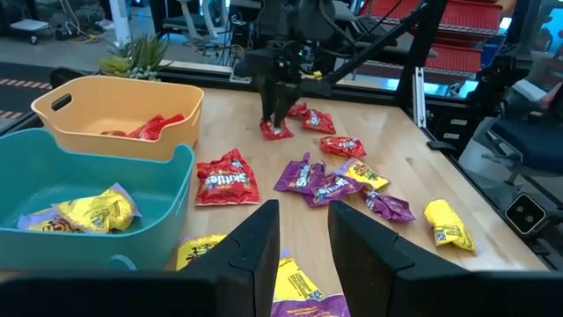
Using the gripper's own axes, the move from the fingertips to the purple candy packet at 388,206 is 5 inches right, 5 inches down and 10 inches forward.
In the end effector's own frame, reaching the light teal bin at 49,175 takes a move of 12 inches left, 3 inches down and 8 inches forward.
